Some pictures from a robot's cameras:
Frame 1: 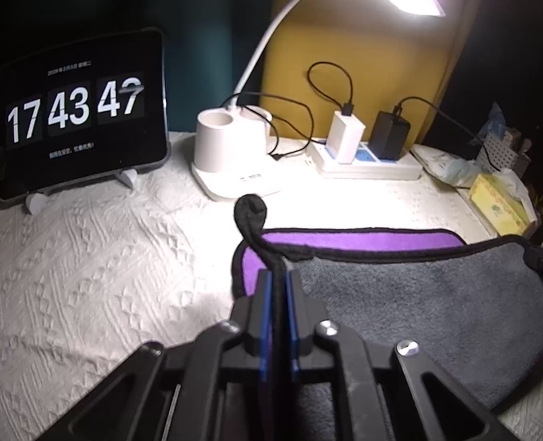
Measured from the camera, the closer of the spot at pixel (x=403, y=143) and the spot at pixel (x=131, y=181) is the spot at pixel (x=131, y=181).
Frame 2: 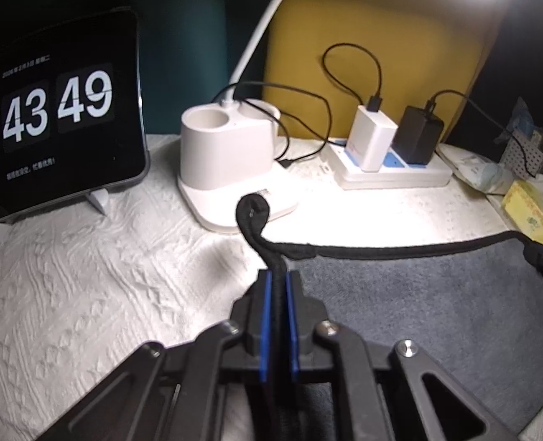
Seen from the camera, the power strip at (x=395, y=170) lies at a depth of 27.0 cm.
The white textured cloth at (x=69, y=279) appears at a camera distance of 14.5 cm.
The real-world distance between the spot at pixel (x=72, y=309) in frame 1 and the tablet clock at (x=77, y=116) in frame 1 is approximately 21.4 cm.
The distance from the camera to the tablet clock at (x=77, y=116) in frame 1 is 21.7 cm.
